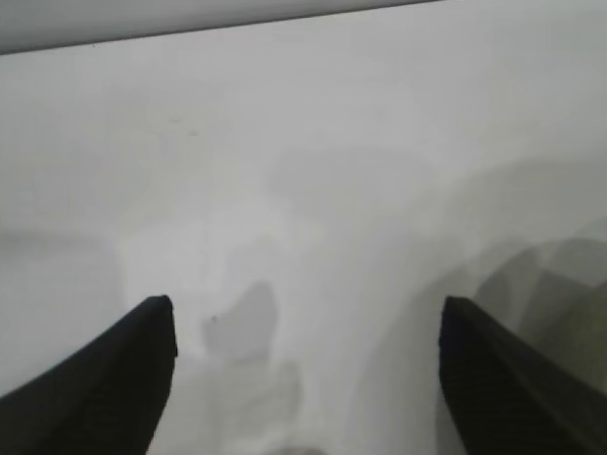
**Which is the far one, the spot at pixel column 470, row 161 or the spot at pixel column 129, row 227?**
The spot at pixel column 470, row 161.

**What's the z-distance of the spot at pixel column 43, row 385 from the camera? Answer in centimetres. No need to be exact. Write numbers in words.**
Eight centimetres.

**Estimate how far from the lens the spot at pixel column 140, row 158 is. Answer in centimetres. No need to be exact. Write numbers in words.**
Twenty-five centimetres.

**Guess how far the spot at pixel column 100, row 405 is from the lens. Answer in centimetres. No need to be exact. Write numbers in words.**
Eight centimetres.

**Estimate the real-world distance between the spot at pixel column 225, row 296 and the spot at pixel column 359, row 316. Answer in centimetres. No need to be exact. Write numbers in words.**
Seven centimetres.

**depth from camera for the spot at pixel column 225, row 296
Answer in centimetres. No need to be exact. Write numbers in words.**
Twenty-five centimetres.

**Find the distance between the spot at pixel column 359, row 316 and the camera. Answer in centimetres. No need to be exact. Write numbers in words.**
Twenty-seven centimetres.

